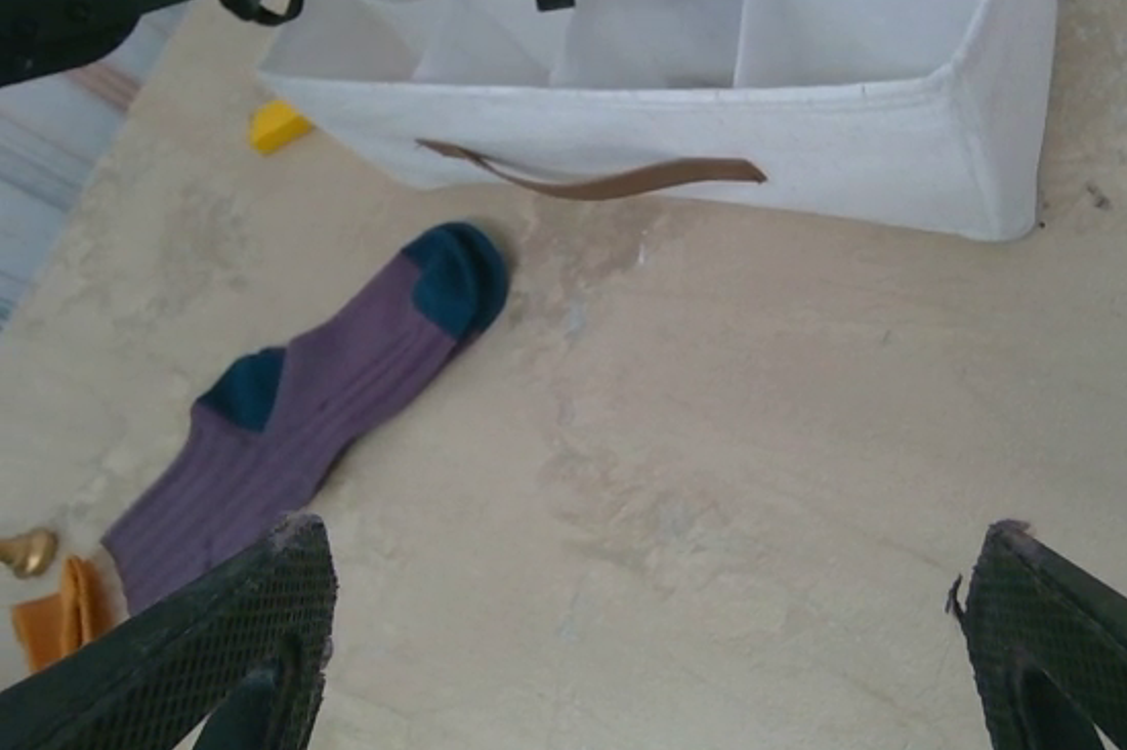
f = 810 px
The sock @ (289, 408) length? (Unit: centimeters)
26.7
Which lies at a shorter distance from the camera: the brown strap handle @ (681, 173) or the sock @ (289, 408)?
brown strap handle
